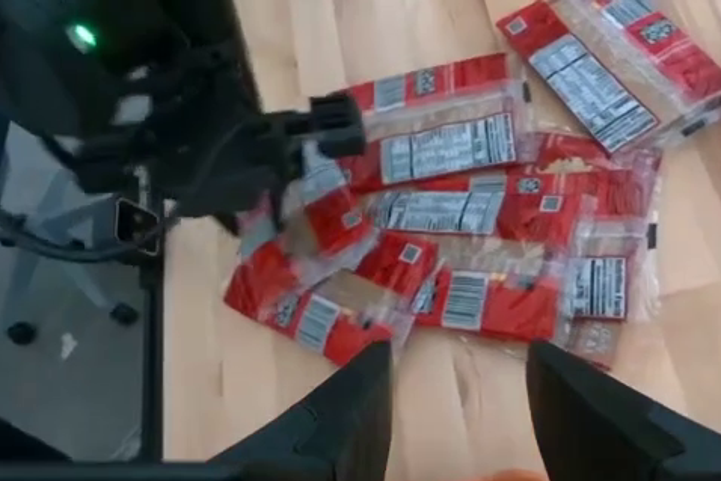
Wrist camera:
Question: If the image were cropped to keep only x < width / 2, would the barcode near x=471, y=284 be cut out?
Answer: yes

Question: If someone looks at this photo as it is, which side, left or right, should they search for the barcode?
Answer: right

